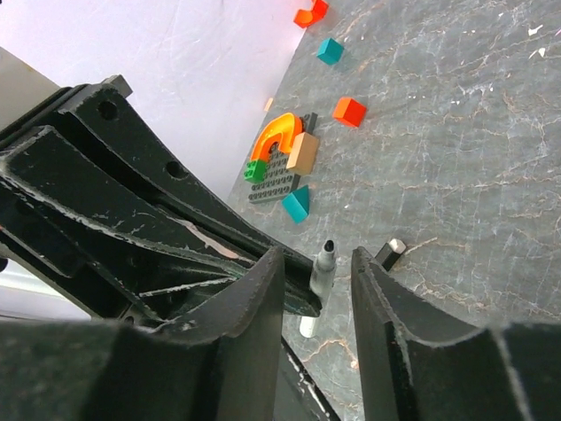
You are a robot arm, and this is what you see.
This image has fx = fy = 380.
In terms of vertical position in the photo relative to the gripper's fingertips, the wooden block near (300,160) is further up.
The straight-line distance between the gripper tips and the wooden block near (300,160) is 358 mm.
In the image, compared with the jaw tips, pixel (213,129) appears higher.
